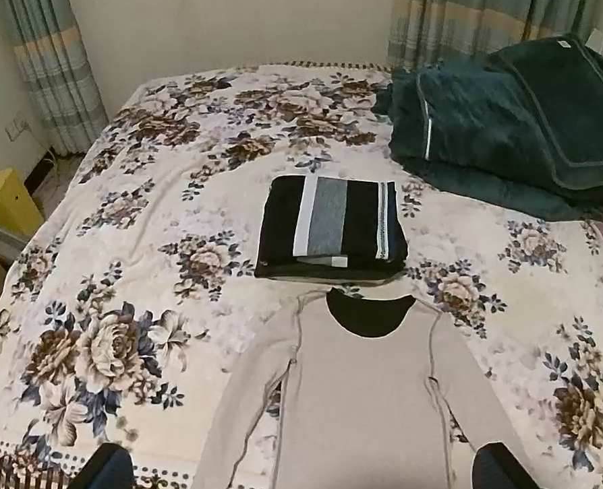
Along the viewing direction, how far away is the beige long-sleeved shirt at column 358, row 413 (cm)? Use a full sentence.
Seen from the camera, the beige long-sleeved shirt at column 358, row 413 lies at a depth of 58.5 centimetres.

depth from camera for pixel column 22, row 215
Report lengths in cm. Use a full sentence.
Measured from the camera, pixel column 22, row 215 is 142.9 centimetres away.

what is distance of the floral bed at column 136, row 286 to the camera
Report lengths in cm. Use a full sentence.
The depth of the floral bed at column 136, row 286 is 75.9 centimetres.

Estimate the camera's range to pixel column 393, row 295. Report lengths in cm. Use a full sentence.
The distance between the camera and pixel column 393, row 295 comes out to 74.3 centimetres.

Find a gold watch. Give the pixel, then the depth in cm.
I can't tell, because I don't see any gold watch.

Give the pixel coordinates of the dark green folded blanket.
column 526, row 131

